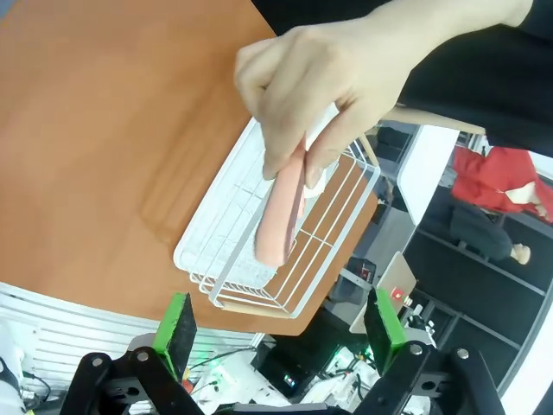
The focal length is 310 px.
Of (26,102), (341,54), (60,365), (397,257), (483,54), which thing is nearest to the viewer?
(341,54)

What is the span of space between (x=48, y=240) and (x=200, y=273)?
0.321 meters

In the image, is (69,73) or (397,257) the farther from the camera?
(397,257)

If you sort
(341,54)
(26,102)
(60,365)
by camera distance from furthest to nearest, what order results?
(60,365), (26,102), (341,54)

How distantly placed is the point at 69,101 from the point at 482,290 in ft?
16.070

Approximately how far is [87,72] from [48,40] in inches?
2.98

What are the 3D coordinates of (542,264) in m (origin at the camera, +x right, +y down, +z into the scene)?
(3.799, 0.751, 3.254)

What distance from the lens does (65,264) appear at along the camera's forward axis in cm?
40.8

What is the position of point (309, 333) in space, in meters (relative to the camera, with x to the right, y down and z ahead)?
(0.245, 0.873, 2.142)

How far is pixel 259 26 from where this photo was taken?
495mm

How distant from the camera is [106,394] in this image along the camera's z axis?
0.274 feet

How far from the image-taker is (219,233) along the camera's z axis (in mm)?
623

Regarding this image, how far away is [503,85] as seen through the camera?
418mm

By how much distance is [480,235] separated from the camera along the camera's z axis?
2523 mm

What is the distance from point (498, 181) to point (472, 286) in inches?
107.36

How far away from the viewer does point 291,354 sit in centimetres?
216.1

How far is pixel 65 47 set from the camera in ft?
0.971

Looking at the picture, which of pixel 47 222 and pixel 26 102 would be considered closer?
pixel 26 102

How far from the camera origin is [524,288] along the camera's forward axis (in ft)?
10.914

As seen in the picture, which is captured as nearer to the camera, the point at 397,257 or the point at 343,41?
the point at 343,41

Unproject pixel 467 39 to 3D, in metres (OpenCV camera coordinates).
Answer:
(0.342, -0.308, 0.422)

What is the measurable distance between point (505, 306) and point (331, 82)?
4755mm

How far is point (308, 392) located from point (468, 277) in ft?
11.201
